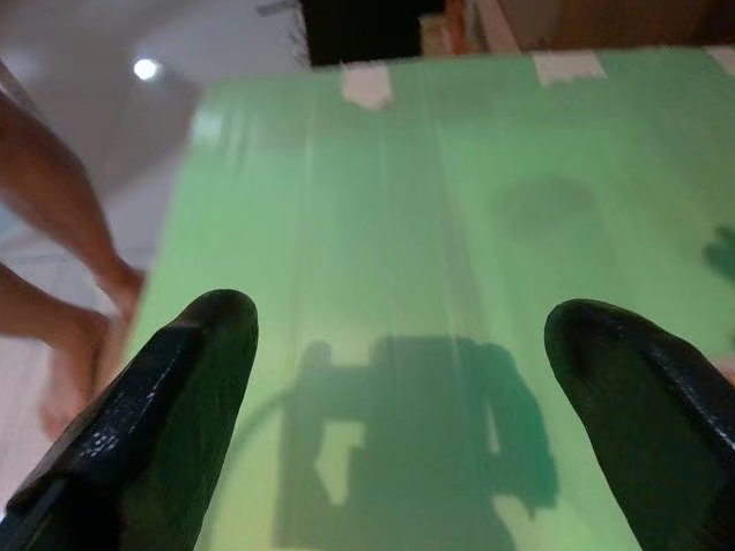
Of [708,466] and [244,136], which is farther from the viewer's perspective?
[244,136]

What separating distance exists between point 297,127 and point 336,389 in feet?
0.623

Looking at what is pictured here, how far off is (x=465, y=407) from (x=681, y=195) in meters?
0.190

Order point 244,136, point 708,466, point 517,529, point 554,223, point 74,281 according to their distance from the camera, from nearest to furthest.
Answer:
point 708,466 → point 517,529 → point 554,223 → point 244,136 → point 74,281

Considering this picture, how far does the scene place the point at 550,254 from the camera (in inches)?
10.13

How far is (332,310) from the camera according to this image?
9.58 inches

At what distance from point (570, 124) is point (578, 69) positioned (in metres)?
0.065

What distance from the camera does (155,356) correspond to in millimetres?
71

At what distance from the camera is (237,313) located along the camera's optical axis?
0.093 meters

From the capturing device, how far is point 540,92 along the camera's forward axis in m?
0.334

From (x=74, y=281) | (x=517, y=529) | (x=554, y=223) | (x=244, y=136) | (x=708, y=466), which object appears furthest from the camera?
(x=74, y=281)

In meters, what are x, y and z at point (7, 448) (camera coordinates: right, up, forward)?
(-0.579, -0.279, 0.762)

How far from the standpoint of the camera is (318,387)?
0.725 ft

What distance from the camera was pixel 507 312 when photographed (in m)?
0.238

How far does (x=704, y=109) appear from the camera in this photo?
1.049 feet

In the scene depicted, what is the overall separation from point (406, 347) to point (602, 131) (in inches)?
8.13

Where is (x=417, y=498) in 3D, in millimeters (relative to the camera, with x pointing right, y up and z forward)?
(21, -92, 193)

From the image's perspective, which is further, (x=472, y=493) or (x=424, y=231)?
(x=424, y=231)

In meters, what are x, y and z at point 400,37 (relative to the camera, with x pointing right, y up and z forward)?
(0.059, 0.427, 0.842)

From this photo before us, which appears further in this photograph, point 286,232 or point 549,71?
point 549,71

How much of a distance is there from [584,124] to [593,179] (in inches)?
2.06

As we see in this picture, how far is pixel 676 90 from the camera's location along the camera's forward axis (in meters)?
0.332

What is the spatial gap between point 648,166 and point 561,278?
111 mm
